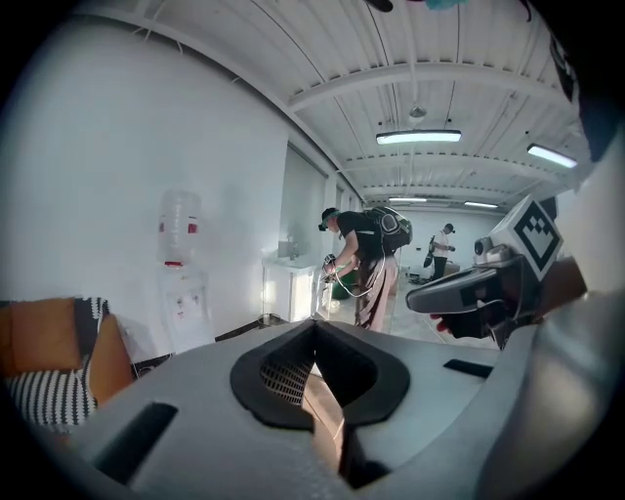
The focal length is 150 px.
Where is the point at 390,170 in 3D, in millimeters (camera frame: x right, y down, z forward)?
(1685, -1725, 2774)

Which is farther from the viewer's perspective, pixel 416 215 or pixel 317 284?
pixel 416 215

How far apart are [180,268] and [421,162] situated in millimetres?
3623

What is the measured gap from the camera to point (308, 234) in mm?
2368

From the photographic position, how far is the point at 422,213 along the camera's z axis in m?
3.889

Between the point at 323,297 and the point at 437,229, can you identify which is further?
the point at 437,229

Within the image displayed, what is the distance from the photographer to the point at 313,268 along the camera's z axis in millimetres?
1499

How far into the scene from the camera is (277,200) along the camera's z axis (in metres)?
1.563

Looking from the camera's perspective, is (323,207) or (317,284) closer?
(317,284)

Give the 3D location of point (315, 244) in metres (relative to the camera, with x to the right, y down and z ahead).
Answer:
(0.055, -0.082, 2.612)

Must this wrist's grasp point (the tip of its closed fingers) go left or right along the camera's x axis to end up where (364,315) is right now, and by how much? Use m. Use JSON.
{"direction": "right", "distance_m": 0.378}

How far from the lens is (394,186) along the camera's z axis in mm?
3546

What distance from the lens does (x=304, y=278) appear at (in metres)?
1.379

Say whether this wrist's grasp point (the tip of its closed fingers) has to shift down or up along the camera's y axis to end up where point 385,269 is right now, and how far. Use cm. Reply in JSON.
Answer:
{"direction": "down", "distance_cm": 8.2}

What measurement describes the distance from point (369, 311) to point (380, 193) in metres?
3.863

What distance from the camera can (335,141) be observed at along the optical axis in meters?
2.116

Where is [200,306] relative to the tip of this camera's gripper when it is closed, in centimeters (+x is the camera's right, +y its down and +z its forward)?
(-67.3, 28.5, 60.8)

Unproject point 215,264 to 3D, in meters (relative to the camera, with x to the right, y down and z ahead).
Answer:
(-0.763, 0.117, 1.027)

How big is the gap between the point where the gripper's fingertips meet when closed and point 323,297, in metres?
1.839

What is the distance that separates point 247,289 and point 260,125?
1655 millimetres

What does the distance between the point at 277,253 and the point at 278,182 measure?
2.707 ft

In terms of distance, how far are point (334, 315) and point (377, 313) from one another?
40.56 inches

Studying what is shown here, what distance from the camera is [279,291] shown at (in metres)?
1.381

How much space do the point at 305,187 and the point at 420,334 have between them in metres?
2.553

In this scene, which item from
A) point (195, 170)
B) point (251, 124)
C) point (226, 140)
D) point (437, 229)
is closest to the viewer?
point (195, 170)

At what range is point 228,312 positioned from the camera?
1.138m

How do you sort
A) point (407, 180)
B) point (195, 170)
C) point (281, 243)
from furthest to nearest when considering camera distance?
point (407, 180)
point (281, 243)
point (195, 170)
